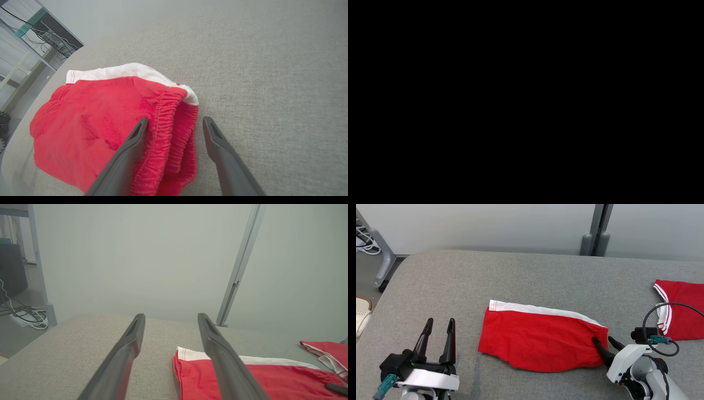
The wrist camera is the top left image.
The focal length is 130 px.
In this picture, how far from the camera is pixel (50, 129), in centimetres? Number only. 18.9
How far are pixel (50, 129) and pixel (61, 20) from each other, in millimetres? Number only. 836
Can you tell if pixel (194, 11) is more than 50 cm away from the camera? No
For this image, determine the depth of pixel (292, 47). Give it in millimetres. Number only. 134
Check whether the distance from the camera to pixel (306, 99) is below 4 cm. No
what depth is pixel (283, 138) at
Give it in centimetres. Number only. 9.7
